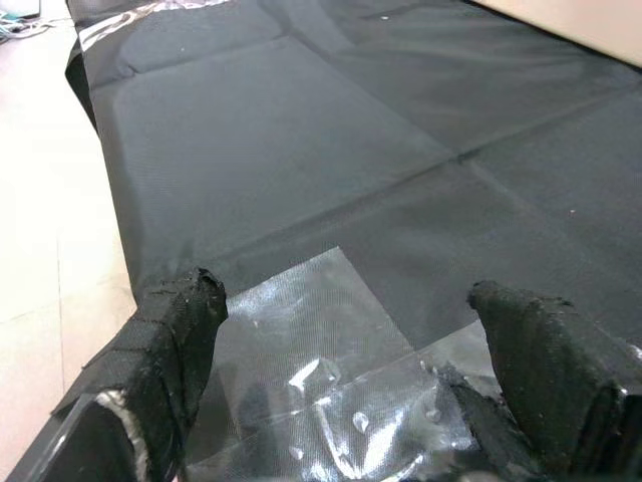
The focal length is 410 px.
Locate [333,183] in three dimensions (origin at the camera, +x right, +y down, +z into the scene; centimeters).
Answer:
(0.4, -2.8, 19.2)

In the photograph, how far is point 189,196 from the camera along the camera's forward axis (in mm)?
193

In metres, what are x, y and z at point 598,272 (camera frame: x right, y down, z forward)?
(0.098, 0.011, 0.145)

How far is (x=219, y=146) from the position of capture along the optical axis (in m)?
0.221

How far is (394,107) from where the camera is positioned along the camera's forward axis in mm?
234

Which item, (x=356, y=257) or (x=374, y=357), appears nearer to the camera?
(x=374, y=357)

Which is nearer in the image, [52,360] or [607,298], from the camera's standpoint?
[607,298]

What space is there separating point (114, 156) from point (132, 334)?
0.185 m

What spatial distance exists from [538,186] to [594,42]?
136 mm

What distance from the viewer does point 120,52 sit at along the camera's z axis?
1.042 feet

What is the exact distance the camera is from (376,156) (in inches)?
8.02

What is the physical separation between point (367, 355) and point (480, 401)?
0.135 feet

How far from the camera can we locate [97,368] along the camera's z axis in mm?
64

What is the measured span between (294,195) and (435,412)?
11.1cm

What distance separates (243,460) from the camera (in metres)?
0.110

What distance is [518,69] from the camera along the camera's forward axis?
248 millimetres

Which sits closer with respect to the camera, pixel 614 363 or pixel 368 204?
pixel 614 363

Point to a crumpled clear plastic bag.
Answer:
(331, 402)
